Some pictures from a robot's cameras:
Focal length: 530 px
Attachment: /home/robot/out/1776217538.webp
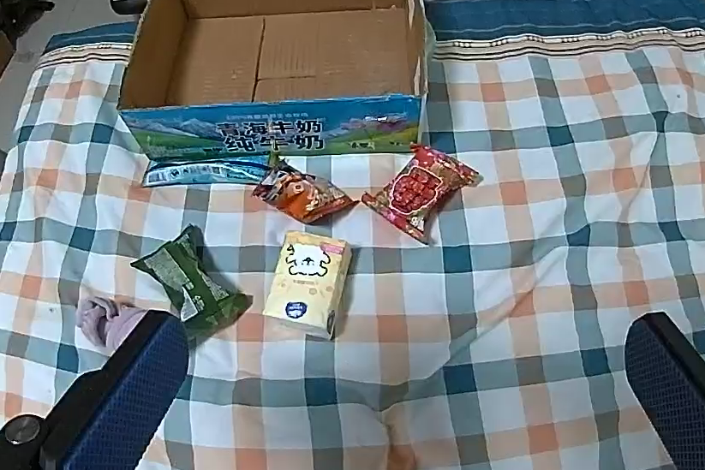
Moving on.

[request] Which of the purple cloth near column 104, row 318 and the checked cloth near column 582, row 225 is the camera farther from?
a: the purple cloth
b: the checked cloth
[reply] b
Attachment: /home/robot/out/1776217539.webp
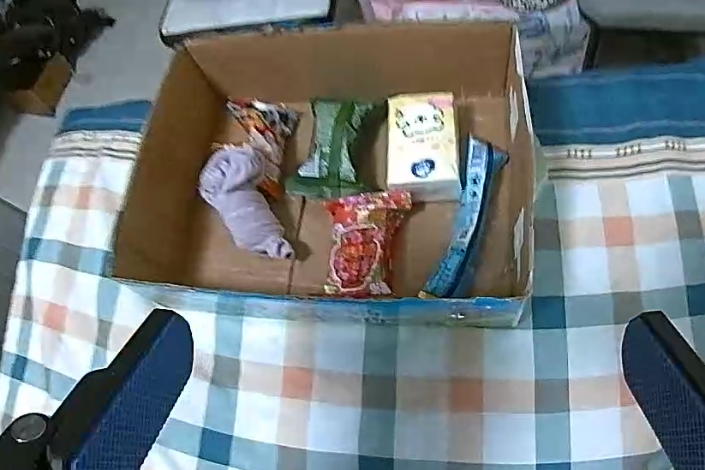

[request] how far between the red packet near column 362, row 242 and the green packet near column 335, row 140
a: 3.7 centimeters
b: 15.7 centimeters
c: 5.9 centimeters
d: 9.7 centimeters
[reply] d
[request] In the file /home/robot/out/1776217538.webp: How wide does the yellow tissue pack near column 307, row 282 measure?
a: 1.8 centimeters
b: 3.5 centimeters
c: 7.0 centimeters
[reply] c
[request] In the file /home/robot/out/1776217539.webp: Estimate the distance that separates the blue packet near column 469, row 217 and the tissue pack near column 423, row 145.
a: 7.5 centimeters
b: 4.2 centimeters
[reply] a
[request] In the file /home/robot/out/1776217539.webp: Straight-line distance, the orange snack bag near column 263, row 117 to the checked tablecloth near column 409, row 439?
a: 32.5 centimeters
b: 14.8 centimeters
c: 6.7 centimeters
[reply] a
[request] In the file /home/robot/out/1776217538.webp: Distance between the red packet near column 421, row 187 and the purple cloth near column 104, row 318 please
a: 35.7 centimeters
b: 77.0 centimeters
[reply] a
